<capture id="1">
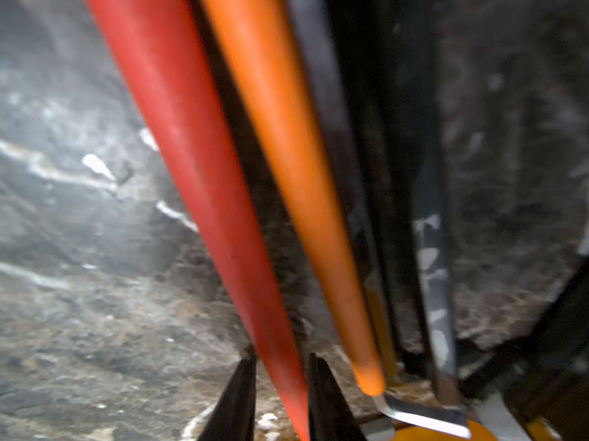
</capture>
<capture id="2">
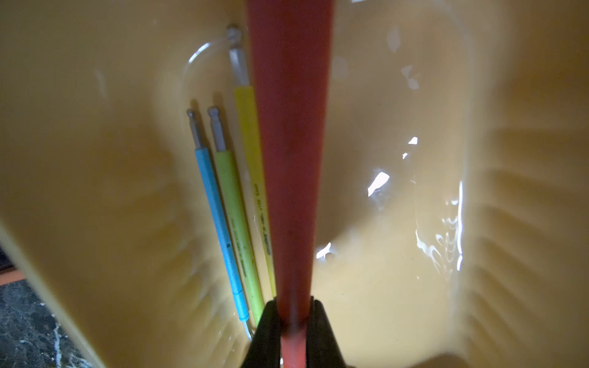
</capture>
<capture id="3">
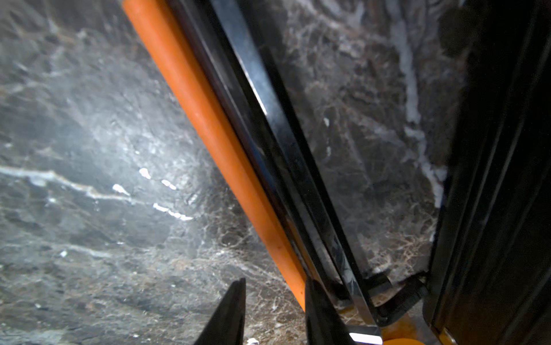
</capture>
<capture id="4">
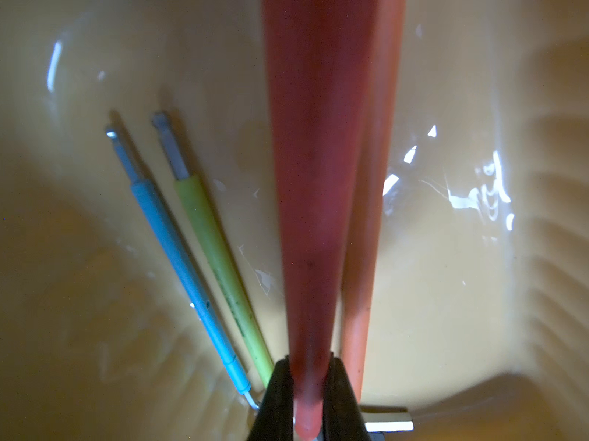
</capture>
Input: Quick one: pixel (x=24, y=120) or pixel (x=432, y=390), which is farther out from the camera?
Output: pixel (x=432, y=390)
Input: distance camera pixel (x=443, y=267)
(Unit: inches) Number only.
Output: 3.7
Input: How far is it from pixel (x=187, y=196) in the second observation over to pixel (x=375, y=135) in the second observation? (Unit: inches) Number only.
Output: 3.7
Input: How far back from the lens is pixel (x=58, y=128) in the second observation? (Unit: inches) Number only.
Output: 2.4
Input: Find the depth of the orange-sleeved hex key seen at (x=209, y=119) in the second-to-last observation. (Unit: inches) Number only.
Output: 2.5
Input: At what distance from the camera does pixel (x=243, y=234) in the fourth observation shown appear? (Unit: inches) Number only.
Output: 3.7
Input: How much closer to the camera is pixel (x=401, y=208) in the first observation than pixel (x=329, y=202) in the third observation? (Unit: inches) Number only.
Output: 1.1
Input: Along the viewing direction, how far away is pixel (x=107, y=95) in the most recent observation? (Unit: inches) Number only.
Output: 3.0
